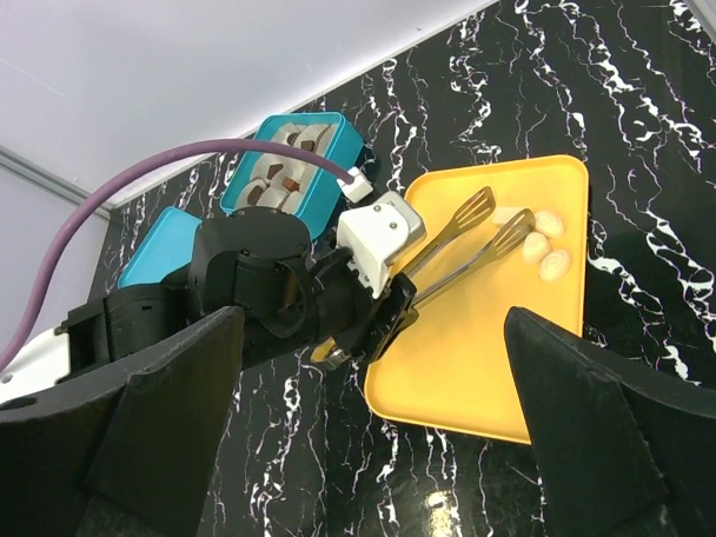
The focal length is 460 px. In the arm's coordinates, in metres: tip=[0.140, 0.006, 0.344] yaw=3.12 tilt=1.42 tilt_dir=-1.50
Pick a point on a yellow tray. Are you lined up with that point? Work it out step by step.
Yellow tray: at (442, 377)
Where the gripper would land if it went straight down: (570, 447)
Error right in the picture ≈ -0.113 m
Error up in the picture ≈ 0.077 m
Picture right, in the arm's axes = (cos(yaw), sin(yaw)) = (cos(3.12), sin(3.12)) = (-1.000, 0.022)
Picture up, in the arm's axes = (-sin(yaw), cos(yaw)) = (-0.022, -1.000)
Move = error right × picture right + error up × picture up = -0.113 × (-1.000, 0.022) + 0.077 × (-0.022, -1.000) = (0.111, -0.079) m
Goal = tip + move = (0.140, 0.006) + (0.111, -0.079) = (0.251, -0.073) m
Distance to move = √(0.111² + (-0.079)²) = 0.136 m
Lined up (within 0.02 m)? 0.136 ≥ 0.02, so no
